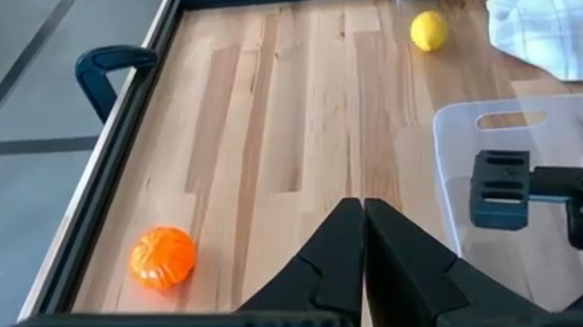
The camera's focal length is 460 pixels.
Point x=9, y=59 appears at a camera distance of 2.34 m.
Point x=144, y=17 sits 2.42 m from the camera.
Between point x=397, y=182 and point x=259, y=27, the object deeper in the scene is point x=259, y=27.
From the look of it, point x=475, y=232 is 0.37 m from the camera.
The distance between the lens and point x=83, y=249 is 0.42 m.
The camera sees point x=542, y=9 at a depth of 0.48 m.
